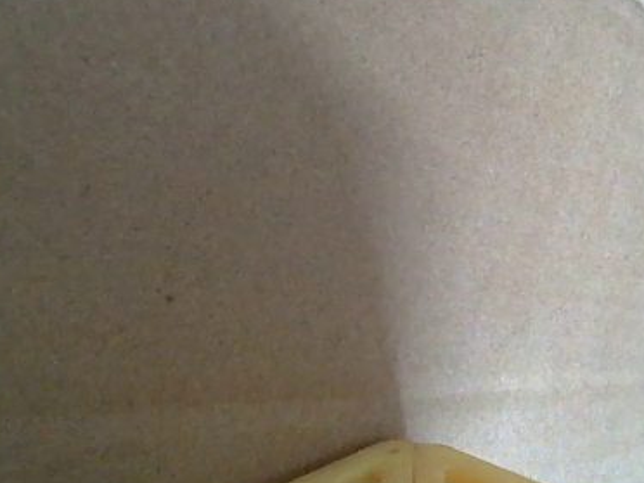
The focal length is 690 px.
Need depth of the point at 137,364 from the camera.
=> Approx. 2.7 inches
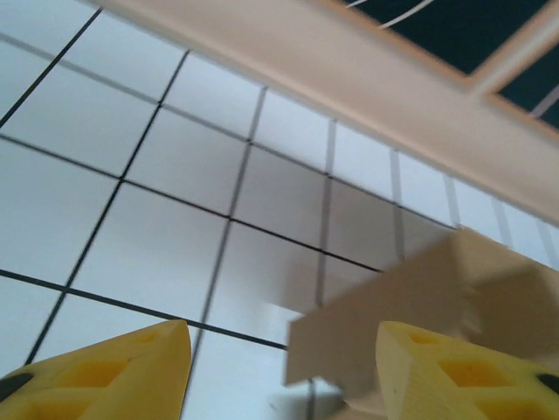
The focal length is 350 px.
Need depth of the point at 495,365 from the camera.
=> Approx. 2.7 inches
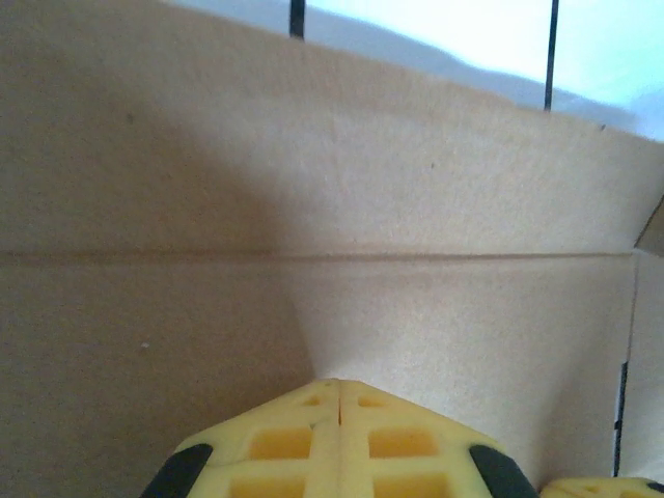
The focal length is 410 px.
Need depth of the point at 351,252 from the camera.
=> Approx. 4.1 inches
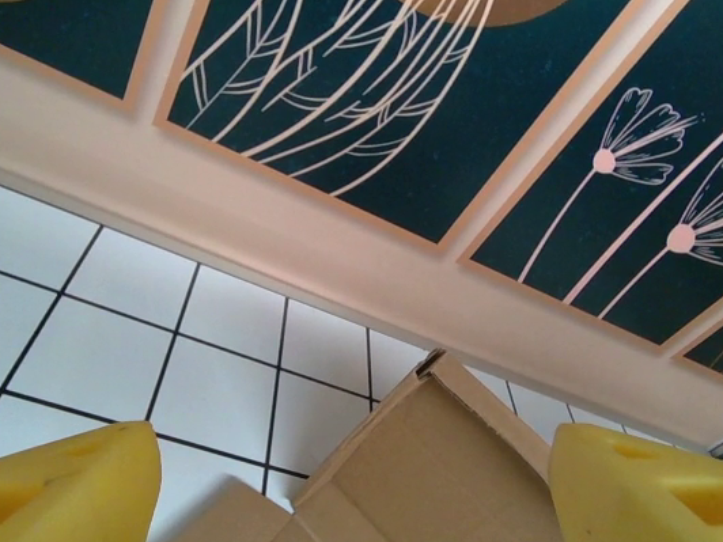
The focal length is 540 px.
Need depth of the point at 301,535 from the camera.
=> Approx. 15.7 inches
